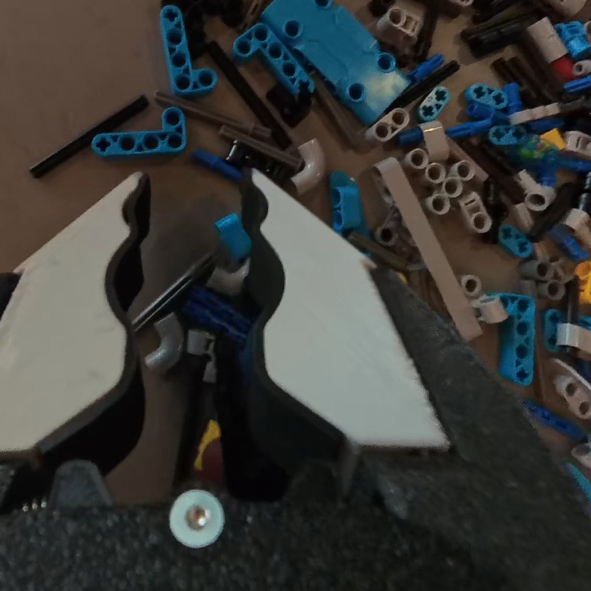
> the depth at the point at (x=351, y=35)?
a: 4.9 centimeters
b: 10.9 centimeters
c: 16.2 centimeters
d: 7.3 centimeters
c
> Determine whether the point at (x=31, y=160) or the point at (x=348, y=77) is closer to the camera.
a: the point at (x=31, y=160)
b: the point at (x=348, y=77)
a
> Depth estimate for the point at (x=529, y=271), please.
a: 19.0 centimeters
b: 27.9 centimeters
a
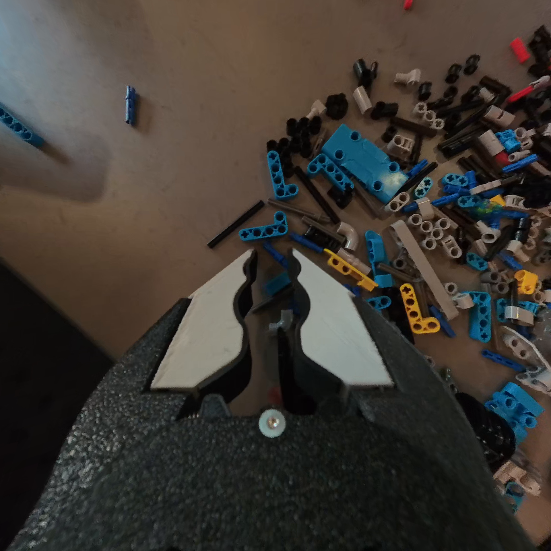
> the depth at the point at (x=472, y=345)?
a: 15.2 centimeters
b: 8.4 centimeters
a
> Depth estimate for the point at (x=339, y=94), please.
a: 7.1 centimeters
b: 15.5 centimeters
b
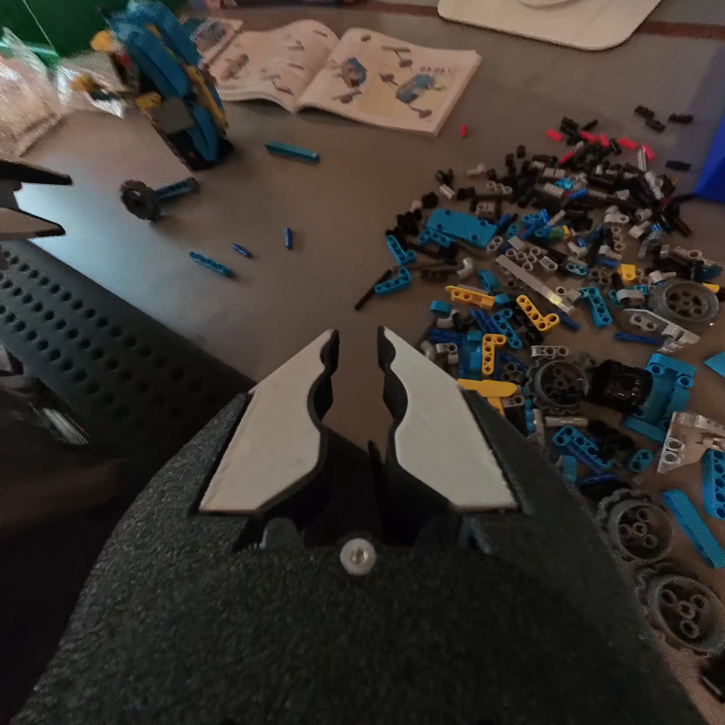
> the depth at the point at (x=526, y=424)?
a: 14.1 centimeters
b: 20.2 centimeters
b
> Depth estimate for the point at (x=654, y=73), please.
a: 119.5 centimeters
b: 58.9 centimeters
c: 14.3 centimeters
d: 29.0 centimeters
d
